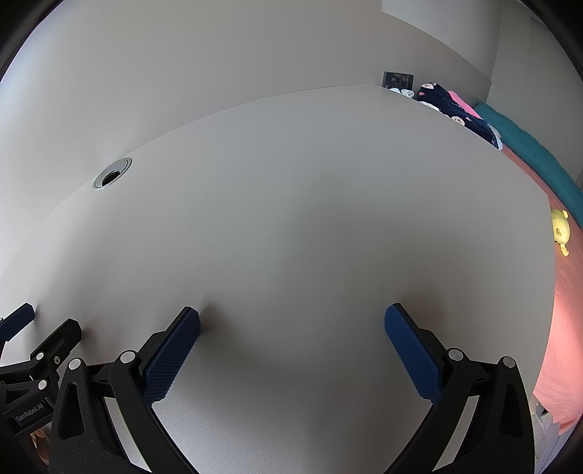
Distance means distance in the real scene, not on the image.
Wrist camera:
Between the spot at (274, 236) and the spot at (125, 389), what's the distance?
12.3 cm
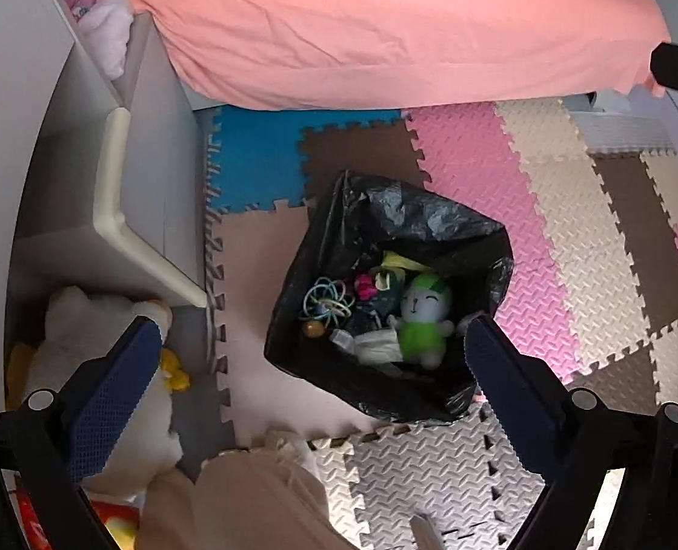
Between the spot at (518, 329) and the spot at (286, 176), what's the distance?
66.3 cm
